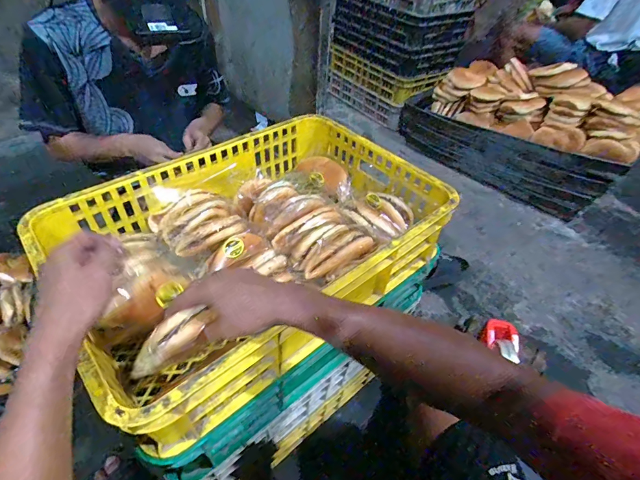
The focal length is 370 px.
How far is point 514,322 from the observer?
113.3 centimetres

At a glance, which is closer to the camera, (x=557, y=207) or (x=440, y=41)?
(x=557, y=207)

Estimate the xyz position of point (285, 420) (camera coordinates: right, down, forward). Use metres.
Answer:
(-0.065, 0.337, 0.688)

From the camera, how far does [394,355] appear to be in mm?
406

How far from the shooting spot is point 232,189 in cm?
77.7

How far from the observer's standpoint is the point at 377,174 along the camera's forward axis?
0.794 metres

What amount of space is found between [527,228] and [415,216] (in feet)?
2.817

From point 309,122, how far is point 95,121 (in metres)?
0.519

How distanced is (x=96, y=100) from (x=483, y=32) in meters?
2.254

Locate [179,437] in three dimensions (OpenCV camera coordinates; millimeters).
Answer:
(-176, 248, 463)

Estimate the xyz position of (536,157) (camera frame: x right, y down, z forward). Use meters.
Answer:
(0.835, -0.319, 1.426)

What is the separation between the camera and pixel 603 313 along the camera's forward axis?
1144 mm

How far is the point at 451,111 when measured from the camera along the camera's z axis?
1.702 metres

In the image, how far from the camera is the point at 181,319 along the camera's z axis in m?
0.429

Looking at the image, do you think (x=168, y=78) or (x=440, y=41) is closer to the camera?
(x=168, y=78)

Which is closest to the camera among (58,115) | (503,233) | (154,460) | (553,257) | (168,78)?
(154,460)

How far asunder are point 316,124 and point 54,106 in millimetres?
605

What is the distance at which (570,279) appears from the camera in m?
1.239

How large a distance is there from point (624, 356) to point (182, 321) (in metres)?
1.248

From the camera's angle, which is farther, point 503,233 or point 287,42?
point 287,42

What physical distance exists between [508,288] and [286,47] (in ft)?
4.575

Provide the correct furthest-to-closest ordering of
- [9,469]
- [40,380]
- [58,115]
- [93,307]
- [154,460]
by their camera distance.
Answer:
1. [58,115]
2. [154,460]
3. [93,307]
4. [40,380]
5. [9,469]

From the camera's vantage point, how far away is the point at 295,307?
0.414 metres
